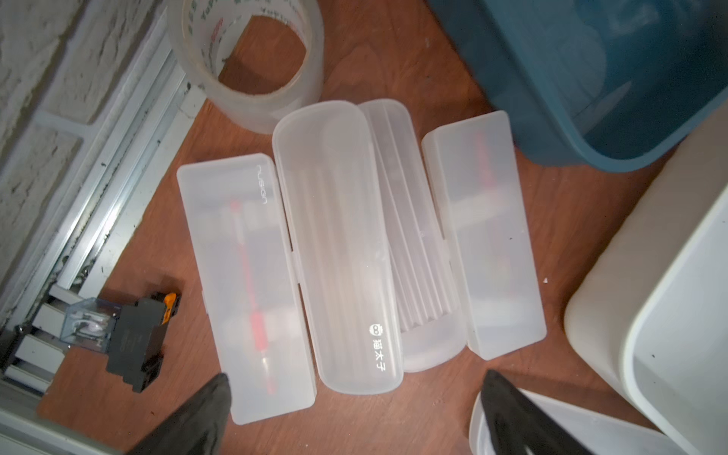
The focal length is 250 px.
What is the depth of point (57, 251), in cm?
22.2
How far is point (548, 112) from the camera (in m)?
0.165
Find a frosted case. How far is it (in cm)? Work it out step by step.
Location: (231, 196)
Opposite edges: (223, 159), (278, 414)
Apparent size = sqrt((278 - 223)^2 + (414 - 159)^2) = 261 px
Real size ≈ 20.2 cm
Distance = focal length * real size / apparent size = 250 * 20.2 / 261 = 19.3 cm
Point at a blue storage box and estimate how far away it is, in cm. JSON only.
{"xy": [605, 76], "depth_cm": 24.2}
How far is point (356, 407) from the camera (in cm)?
25.4
